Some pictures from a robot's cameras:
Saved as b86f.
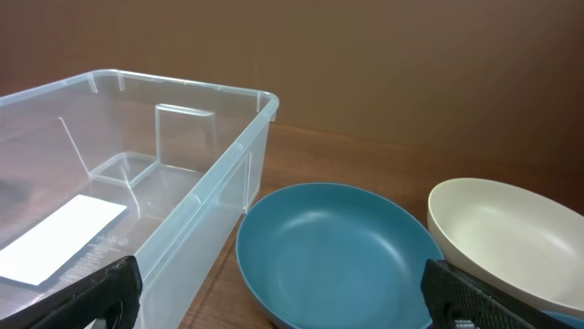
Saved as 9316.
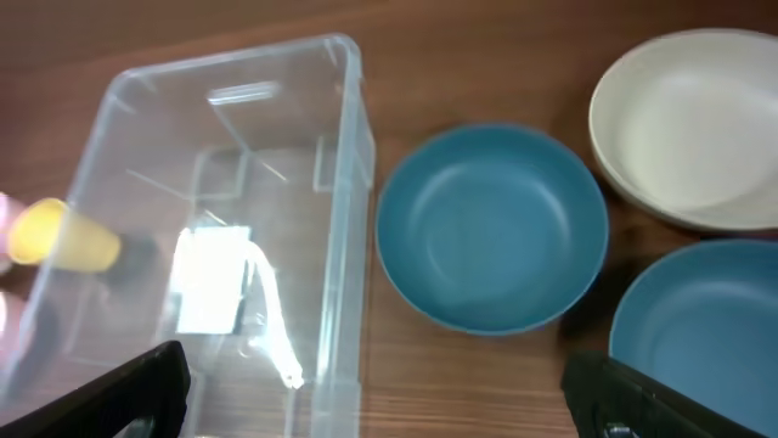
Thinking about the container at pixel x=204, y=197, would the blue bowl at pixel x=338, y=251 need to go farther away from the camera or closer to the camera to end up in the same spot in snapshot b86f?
closer
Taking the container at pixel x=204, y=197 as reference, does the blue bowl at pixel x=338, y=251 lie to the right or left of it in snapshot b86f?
right
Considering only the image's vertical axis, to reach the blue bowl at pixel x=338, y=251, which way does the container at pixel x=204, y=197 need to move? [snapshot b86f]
down
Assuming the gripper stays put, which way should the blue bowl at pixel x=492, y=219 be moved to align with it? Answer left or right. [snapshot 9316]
left
